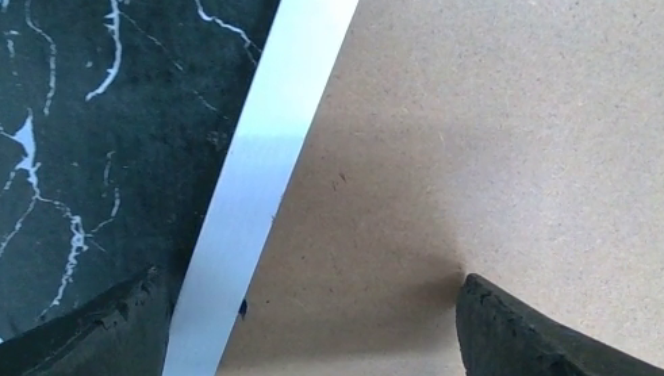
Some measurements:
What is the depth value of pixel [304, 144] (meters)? 0.143 m or so.
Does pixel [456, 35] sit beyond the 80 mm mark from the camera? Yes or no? yes
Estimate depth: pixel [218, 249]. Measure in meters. Approximately 0.149 m.
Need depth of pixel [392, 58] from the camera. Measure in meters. Looks like 0.139 m.
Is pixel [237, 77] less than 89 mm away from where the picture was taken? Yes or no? no
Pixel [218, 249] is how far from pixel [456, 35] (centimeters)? I get 7.8 cm.
